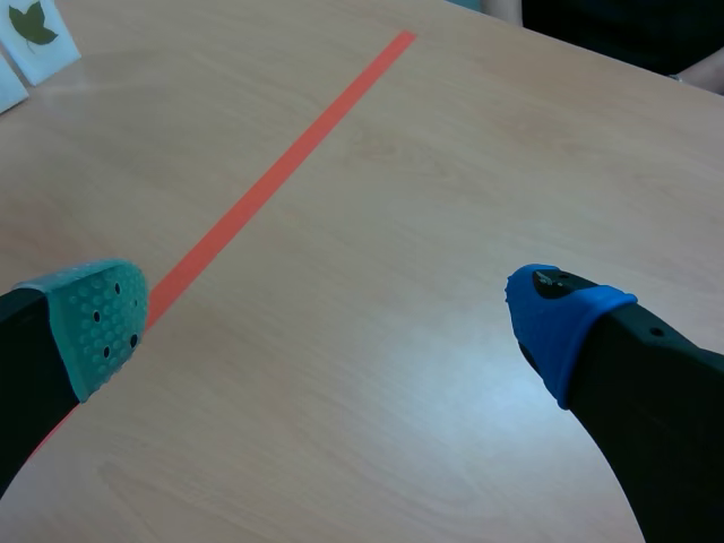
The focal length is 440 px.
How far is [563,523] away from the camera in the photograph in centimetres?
27.2

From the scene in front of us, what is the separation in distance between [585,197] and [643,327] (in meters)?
0.38

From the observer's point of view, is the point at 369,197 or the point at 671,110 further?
the point at 671,110

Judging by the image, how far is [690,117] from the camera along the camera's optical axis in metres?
0.49

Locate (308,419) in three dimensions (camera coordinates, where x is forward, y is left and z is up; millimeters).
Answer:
(290, 40, -98)

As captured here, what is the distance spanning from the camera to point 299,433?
28.5 cm

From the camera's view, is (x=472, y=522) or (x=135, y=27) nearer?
(x=472, y=522)

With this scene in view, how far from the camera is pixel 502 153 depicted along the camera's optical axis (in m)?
0.44

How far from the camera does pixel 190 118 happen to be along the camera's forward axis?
42.7cm

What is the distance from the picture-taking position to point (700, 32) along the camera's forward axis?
0.65 meters

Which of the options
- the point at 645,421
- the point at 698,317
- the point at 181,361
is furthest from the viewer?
the point at 698,317

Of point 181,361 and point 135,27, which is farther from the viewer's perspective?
point 135,27

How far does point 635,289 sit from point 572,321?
1.085ft

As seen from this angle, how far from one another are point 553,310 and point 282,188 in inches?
12.80

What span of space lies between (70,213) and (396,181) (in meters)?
0.28

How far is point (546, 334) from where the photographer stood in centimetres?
9.9

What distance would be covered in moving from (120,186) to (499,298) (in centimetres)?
33.1

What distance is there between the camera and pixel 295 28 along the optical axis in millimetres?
518

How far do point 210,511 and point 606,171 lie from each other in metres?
0.45

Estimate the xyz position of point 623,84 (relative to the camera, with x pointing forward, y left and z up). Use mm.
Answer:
(515, -300, 218)

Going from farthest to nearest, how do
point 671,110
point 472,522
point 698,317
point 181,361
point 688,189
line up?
point 671,110 → point 688,189 → point 698,317 → point 181,361 → point 472,522

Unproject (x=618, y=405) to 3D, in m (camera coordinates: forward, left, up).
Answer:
(0.081, -0.046, -0.025)

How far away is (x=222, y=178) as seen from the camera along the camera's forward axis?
0.39m
